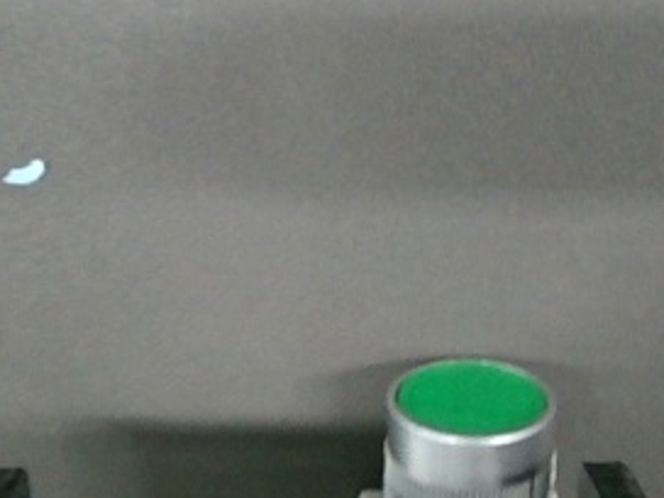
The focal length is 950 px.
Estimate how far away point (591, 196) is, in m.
0.157
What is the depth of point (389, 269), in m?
0.161
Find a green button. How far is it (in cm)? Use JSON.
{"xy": [477, 399], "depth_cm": 15.2}
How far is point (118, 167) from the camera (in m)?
0.155
